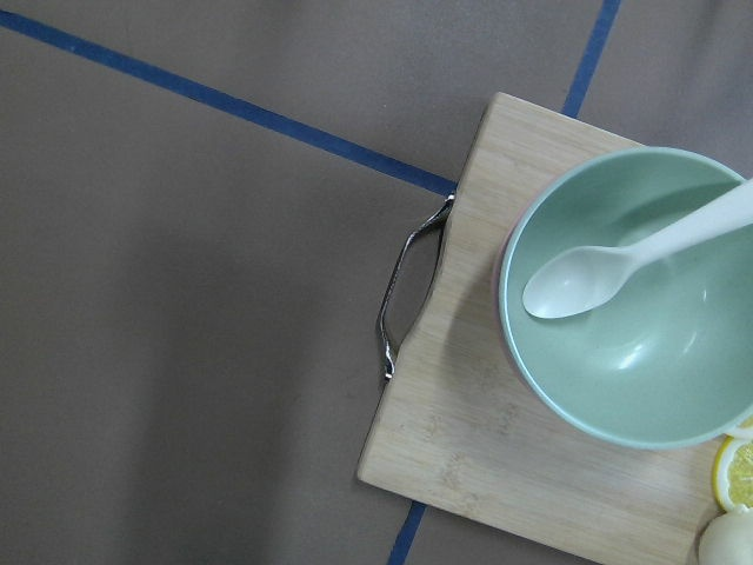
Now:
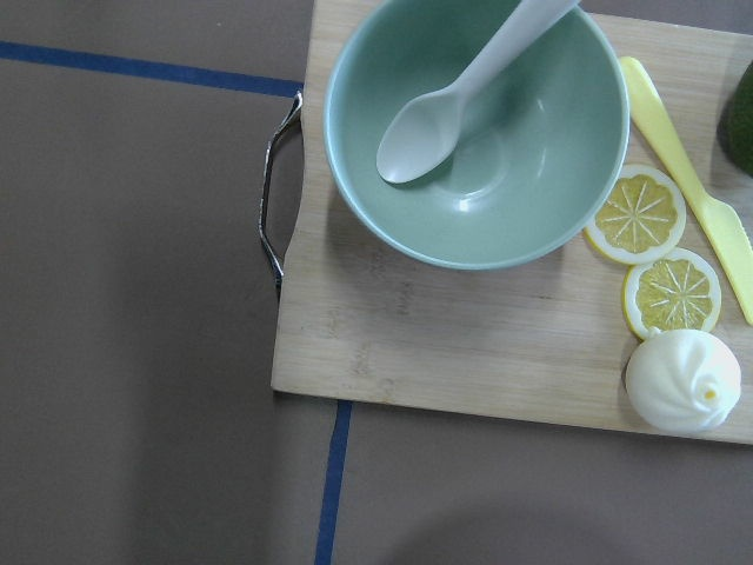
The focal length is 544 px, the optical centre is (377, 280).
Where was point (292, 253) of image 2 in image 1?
[409, 351]
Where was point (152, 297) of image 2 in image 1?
[257, 359]
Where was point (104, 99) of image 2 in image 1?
[254, 152]
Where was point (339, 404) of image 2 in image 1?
[414, 503]
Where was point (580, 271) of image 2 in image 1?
hidden
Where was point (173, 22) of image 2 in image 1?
[341, 93]
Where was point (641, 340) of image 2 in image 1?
[724, 511]
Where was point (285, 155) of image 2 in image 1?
[420, 250]
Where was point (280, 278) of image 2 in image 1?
[390, 370]
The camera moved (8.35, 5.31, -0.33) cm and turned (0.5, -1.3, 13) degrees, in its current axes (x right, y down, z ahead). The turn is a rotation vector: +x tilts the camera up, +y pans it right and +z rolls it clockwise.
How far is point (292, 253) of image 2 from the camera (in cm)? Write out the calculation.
Same point in image 1: (409, 351)
Lens distortion: small
Without the rotation = (409, 351) rotated by (-0.5, 1.3, -13) degrees = (437, 345)
Disparity in x = 437 - 292 = 145 px
Pixels from centre = 437 - 377 = 60 px
Depth = (focal length * move right - pixels from centre * move ahead) / disparity = (544 * 8.35 - 60 * (-0.33)) / 145 = (4542.4 - (-19.8)) / 145 = 4562.2 / 145 = 31.5 cm
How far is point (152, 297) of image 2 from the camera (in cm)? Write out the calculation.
Same point in image 1: (257, 359)
Lens distortion: small
Without the rotation = (257, 359) rotated by (-0.5, 1.3, -13) degrees = (291, 387)
Disparity in x = 291 - 152 = 139 px
Pixels from centre = 291 - 377 = -86 px
Depth = (focal length * move right - pixels from centre * move ahead) / disparity = (544 * 8.35 - (-86) * (-0.33)) / 139 = (4542.4 - 28.38) / 139 = 4514.02 / 139 = 32.5 cm
